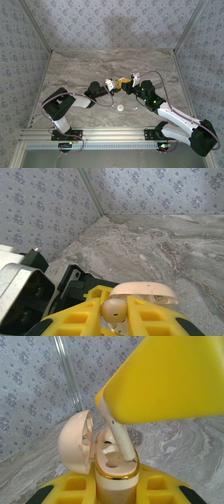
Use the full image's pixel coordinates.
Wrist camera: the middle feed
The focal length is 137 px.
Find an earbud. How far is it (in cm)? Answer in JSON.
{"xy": [114, 309], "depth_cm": 8.0}
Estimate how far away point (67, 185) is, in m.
0.702
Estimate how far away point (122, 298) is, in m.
0.100
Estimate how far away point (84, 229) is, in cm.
82.1
